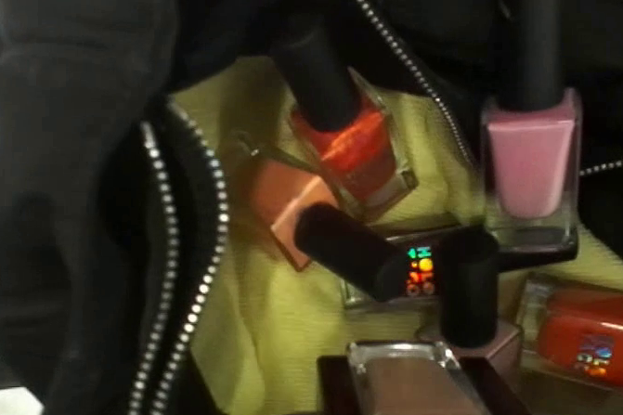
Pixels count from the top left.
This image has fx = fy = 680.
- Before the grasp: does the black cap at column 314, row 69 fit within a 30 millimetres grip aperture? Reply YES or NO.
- YES
